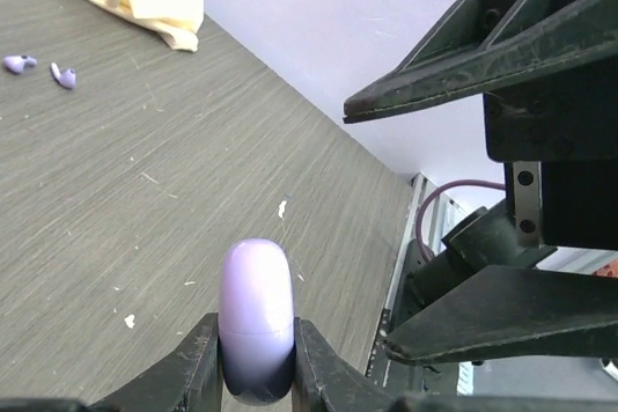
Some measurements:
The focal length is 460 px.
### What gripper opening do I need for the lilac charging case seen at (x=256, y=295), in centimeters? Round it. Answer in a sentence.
To grasp the lilac charging case seen at (x=256, y=295), the gripper must open about 2 centimeters.

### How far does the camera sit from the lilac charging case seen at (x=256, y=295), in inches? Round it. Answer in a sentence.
From where the picture was taken, the lilac charging case seen at (x=256, y=295) is about 5 inches away.

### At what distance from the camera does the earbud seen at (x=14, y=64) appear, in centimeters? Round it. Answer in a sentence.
From where the picture was taken, the earbud seen at (x=14, y=64) is about 39 centimeters away.

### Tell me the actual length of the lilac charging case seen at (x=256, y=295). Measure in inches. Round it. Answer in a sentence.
A ruler laid along the lilac charging case seen at (x=256, y=295) would read about 2 inches.

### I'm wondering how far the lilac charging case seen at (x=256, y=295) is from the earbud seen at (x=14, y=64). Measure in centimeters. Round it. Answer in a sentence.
The vector from the earbud seen at (x=14, y=64) to the lilac charging case seen at (x=256, y=295) has a length of 40 centimeters.

